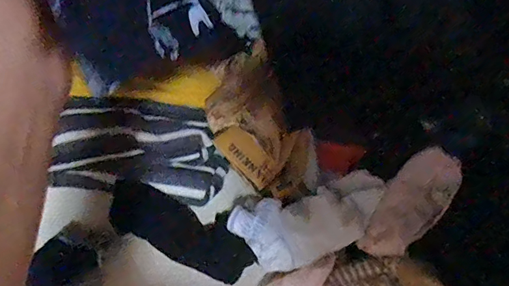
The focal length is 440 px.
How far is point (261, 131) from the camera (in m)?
0.436
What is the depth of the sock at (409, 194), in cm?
45.4
